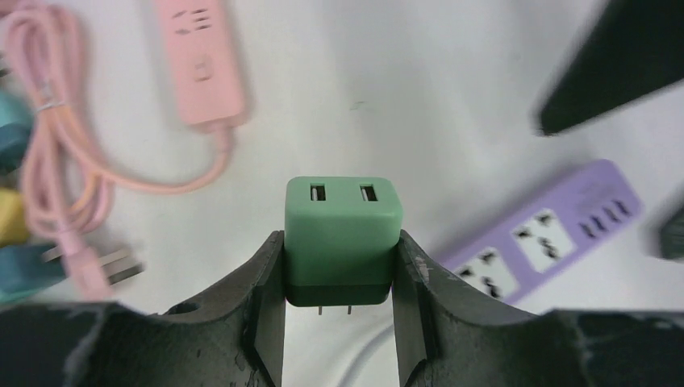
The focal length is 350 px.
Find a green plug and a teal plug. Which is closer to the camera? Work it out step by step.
Green plug: pixel (343, 210), depth ≈ 11.4 cm
Teal plug: pixel (15, 124), depth ≈ 22.8 cm
Comparison: 11.4 < 22.8
Closer: green plug
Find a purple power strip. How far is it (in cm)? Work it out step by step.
Location: (582, 210)
Edge pixels: (524, 207), (565, 267)
Size in the image = √((565 − 524)² + (267 − 207)²) = 73 px
Physical size ≈ 4.9 cm
Distance from the camera = focal length × physical size ÷ size in the image = 350 × 4.9 ÷ 73 = 23.5 cm
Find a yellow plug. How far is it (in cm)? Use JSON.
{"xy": [15, 234], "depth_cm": 22.8}
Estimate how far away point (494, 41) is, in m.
0.287
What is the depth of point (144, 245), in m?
0.247
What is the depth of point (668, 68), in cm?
12.5
